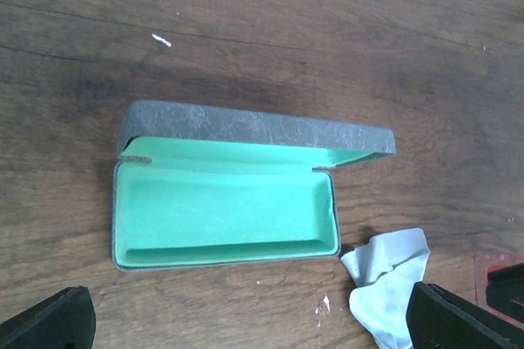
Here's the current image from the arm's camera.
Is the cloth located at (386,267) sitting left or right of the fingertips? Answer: The cloth located at (386,267)? right.
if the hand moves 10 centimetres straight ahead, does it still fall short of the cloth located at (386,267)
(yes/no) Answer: Yes
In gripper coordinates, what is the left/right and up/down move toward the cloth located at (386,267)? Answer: Go 11.4 centimetres right and 11.4 centimetres down.
